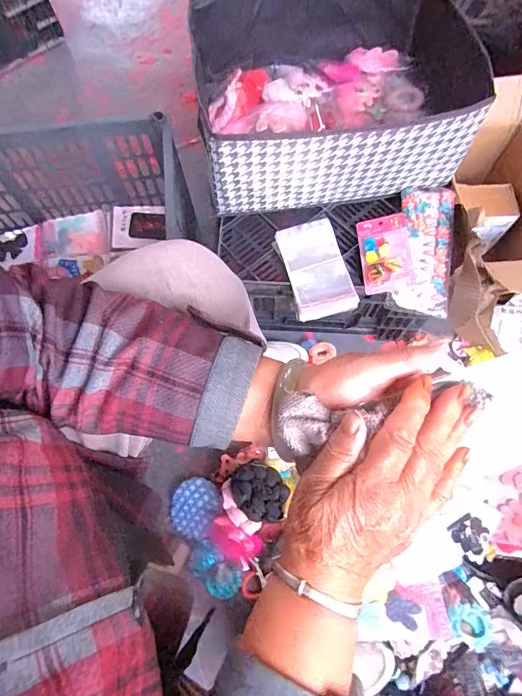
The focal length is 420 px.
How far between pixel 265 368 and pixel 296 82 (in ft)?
2.171

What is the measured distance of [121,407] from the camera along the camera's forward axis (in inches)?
11.87

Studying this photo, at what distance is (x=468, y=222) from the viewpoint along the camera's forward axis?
0.654 m

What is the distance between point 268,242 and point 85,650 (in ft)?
2.030

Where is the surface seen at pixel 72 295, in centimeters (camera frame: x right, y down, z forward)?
(-13.6, -3.8, 30.2)

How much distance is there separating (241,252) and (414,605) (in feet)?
1.989

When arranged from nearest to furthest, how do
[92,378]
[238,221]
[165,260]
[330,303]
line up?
[92,378] → [165,260] → [330,303] → [238,221]

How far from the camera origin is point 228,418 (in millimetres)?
290

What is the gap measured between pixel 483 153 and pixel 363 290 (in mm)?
434

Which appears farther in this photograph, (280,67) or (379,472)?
(280,67)

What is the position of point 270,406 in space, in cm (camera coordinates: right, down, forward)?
(0.7, 4.1, 29.8)

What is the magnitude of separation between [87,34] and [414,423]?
1.465 metres

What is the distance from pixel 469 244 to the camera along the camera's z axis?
2.164 ft

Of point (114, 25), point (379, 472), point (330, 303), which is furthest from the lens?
point (114, 25)

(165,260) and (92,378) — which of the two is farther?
(165,260)

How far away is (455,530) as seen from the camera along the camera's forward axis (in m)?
0.670

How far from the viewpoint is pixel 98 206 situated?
34.98 inches

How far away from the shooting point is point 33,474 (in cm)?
23.9

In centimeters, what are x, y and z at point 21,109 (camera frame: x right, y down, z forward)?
(-66.3, -66.3, 115.4)

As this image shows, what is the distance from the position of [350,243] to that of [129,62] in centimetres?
94.6

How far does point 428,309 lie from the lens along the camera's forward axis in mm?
667

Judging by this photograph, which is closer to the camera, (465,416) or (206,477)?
(465,416)

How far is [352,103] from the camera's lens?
28.63 inches
